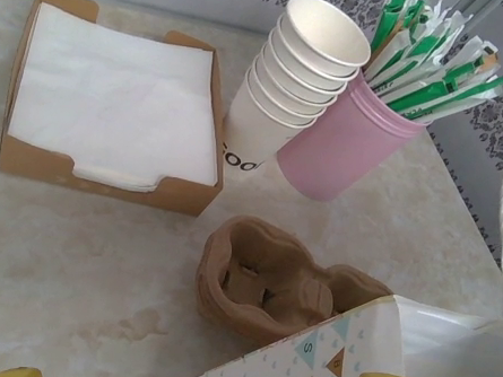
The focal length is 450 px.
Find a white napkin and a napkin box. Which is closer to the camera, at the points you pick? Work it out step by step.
White napkin: at (118, 102), depth: about 44.6 cm
Napkin box: at (25, 159), depth: about 39.1 cm
Comparison: 39.1 < 44.6
Answer: napkin box
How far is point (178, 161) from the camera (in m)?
0.433
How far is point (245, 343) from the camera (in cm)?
43.5
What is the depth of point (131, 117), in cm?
44.4
